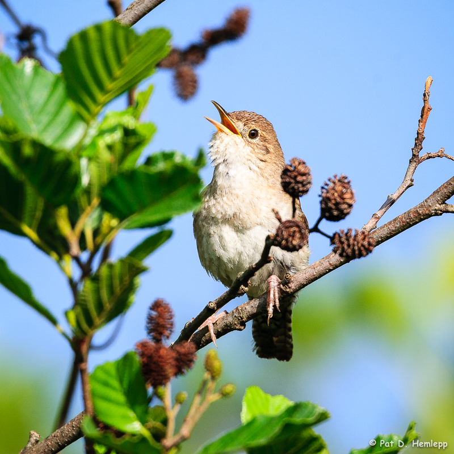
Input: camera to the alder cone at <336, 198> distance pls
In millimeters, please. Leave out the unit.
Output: 355
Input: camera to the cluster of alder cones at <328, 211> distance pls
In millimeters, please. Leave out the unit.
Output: 360
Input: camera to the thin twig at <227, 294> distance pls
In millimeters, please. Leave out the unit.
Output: 405
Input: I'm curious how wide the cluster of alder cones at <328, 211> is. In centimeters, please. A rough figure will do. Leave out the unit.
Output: 4
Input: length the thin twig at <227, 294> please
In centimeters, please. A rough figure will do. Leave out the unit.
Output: 7
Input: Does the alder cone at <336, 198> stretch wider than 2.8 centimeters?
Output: No
